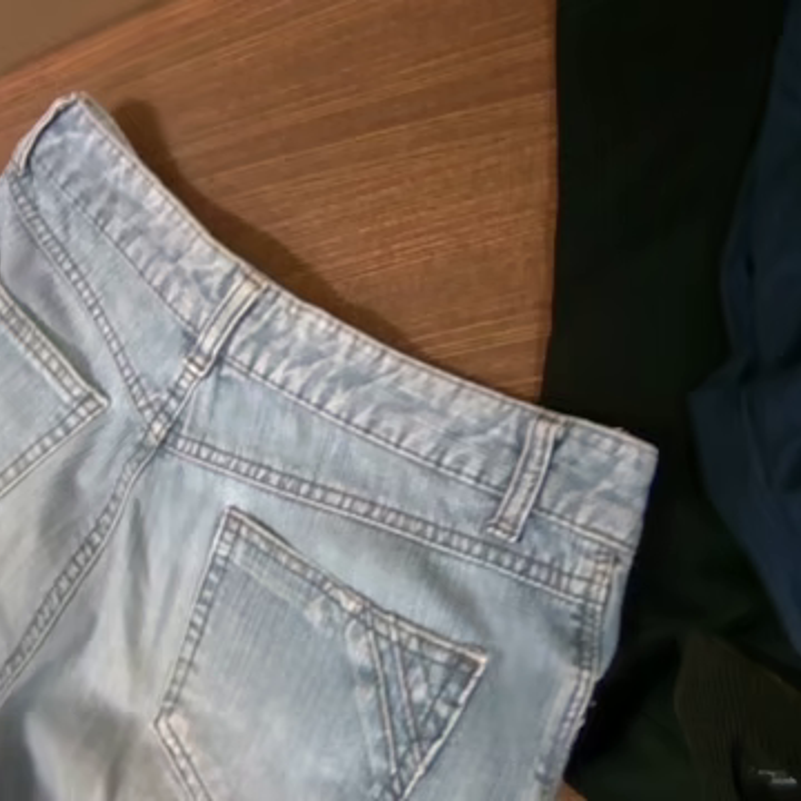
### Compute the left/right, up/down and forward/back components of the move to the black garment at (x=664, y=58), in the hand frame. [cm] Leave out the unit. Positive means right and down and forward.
(+12.2, -7.6, +24.1)

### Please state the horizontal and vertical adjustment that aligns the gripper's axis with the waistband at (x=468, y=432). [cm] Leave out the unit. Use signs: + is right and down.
(+4.8, +6.6)

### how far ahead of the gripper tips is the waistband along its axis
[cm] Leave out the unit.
19.4

